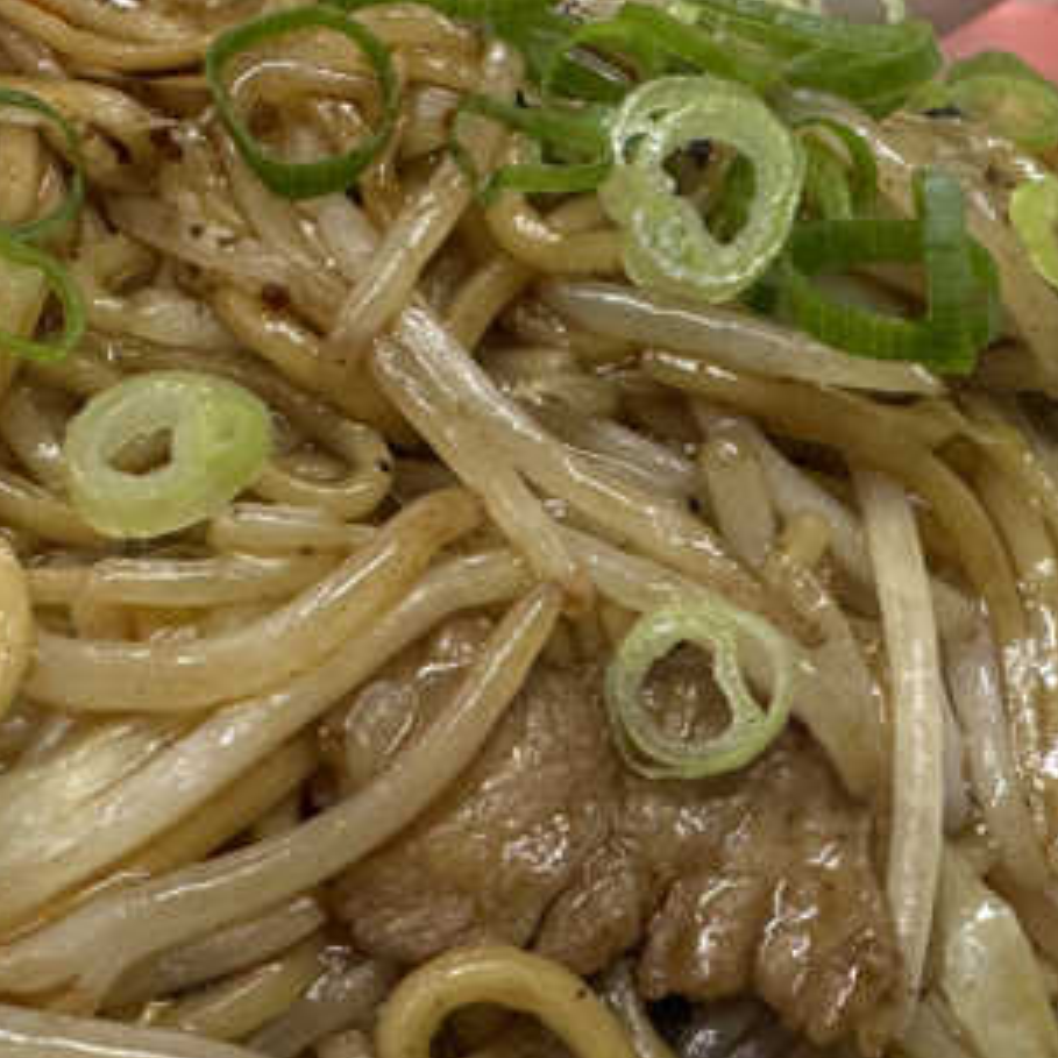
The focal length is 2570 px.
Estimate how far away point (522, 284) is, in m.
0.229
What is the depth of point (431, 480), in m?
0.222
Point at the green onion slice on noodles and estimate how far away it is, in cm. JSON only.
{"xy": [672, 211], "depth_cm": 22.1}
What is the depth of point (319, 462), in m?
0.222
